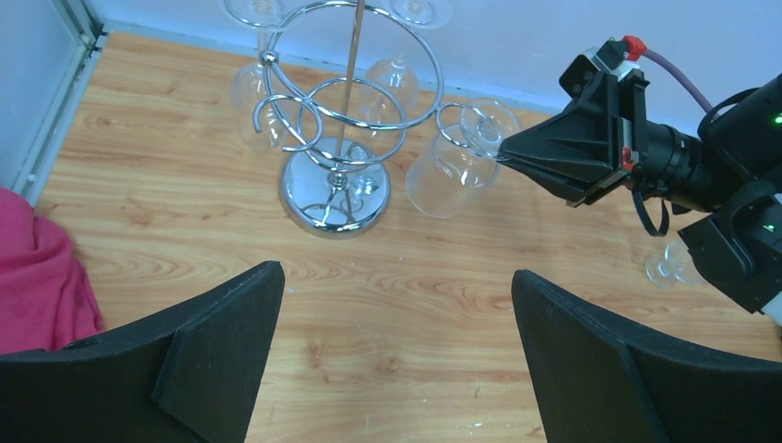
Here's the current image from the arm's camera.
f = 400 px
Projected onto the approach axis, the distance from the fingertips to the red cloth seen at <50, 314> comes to 8.8 cm.
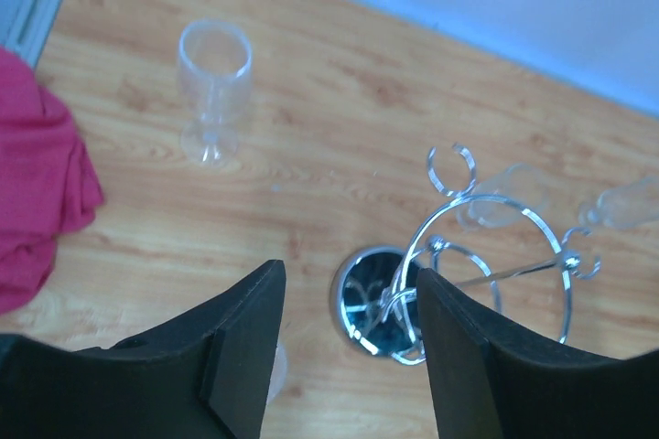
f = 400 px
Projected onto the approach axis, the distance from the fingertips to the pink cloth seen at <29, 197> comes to 17.4 cm.
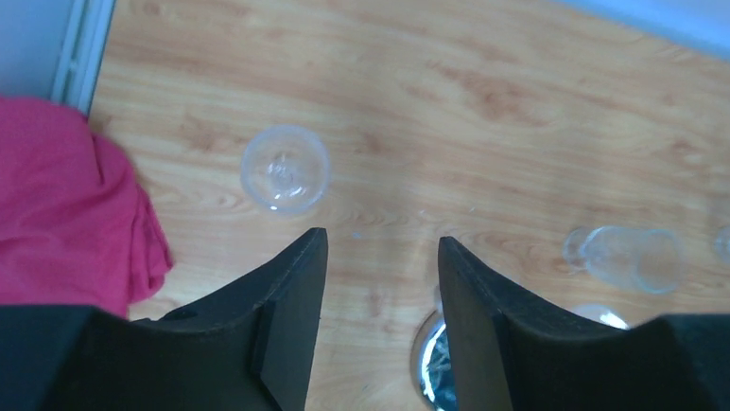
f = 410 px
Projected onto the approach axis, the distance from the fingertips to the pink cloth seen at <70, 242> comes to 9.8 cm.
